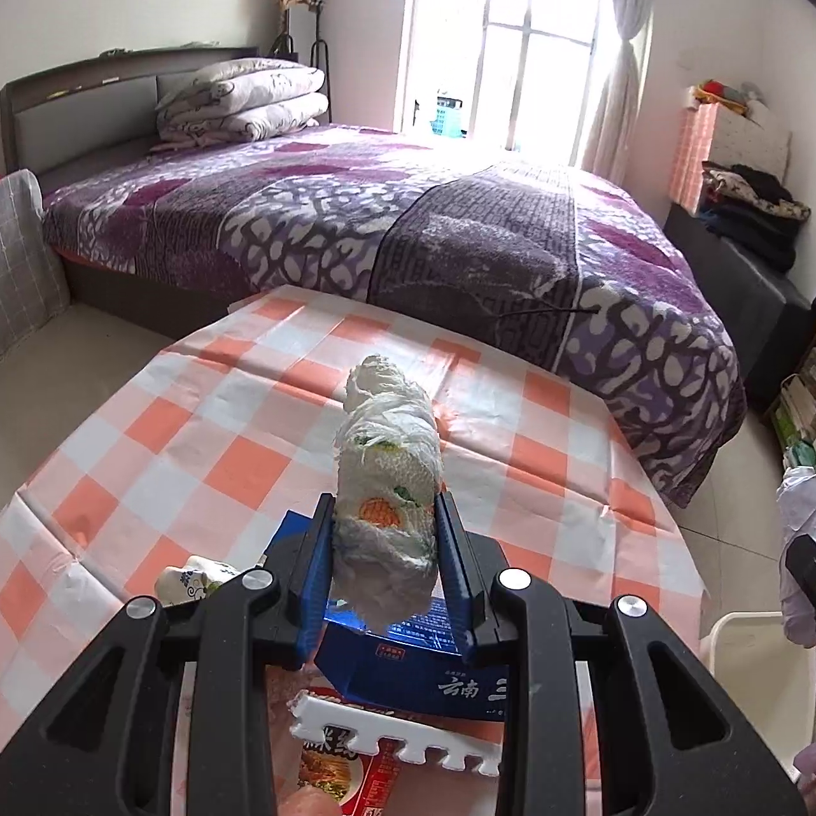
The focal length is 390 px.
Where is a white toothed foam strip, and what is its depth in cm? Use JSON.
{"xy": [394, 734], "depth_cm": 14.5}
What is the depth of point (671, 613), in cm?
22.9
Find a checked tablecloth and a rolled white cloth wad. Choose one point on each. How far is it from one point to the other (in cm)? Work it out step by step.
Checked tablecloth: at (139, 447), depth ≈ 30.8 cm
Rolled white cloth wad: at (385, 491), depth ≈ 10.2 cm
Gap across the image ≈ 22.7 cm
Depth gap = 30.8 - 10.2 = 20.6 cm
Straight-line distance = √(gap across the image² + depth gap²) = √(22.7² + 20.6²) = 30.7 cm
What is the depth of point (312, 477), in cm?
30.7
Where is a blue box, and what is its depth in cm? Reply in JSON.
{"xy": [426, 673], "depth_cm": 16.5}
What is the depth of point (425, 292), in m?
0.482
